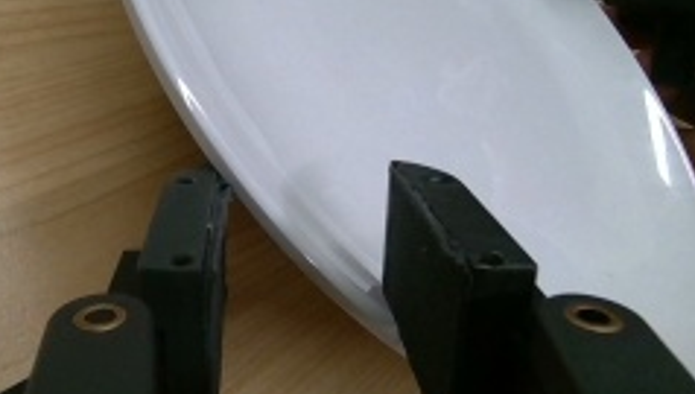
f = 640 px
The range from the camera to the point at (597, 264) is 0.203 m.
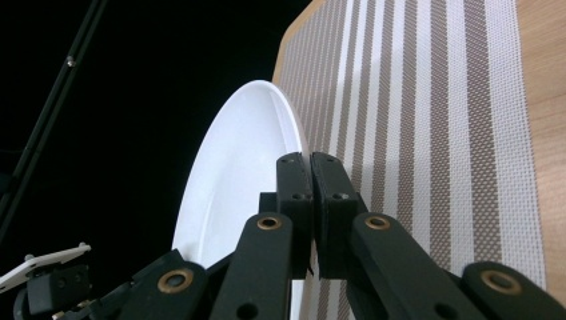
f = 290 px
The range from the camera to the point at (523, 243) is 0.120 m.
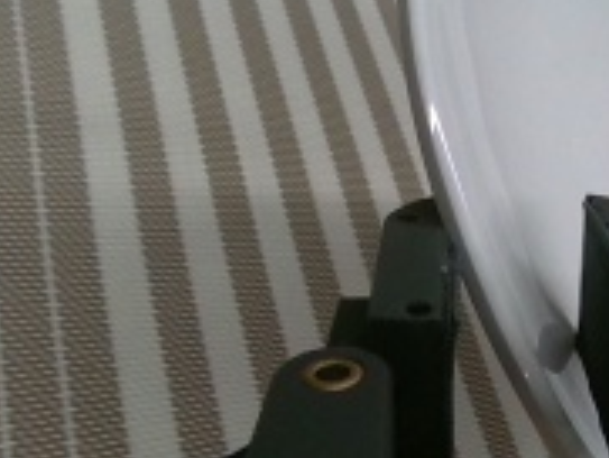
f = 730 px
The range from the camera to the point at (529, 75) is 0.143 m.
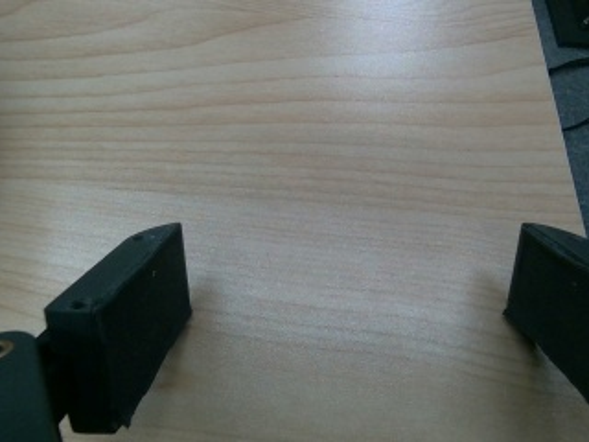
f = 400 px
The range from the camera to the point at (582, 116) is 1.019 m.
